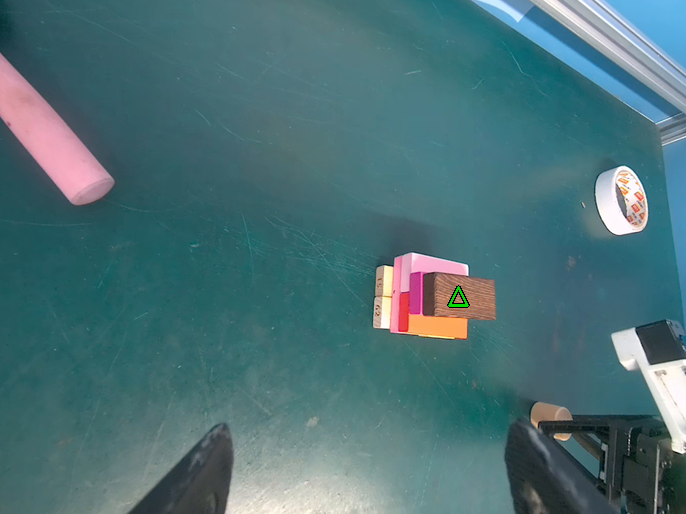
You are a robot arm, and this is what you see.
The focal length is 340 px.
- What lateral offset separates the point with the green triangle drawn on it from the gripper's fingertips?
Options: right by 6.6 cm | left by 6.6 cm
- right by 6.6 cm
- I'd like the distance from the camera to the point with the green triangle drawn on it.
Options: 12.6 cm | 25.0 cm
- 25.0 cm
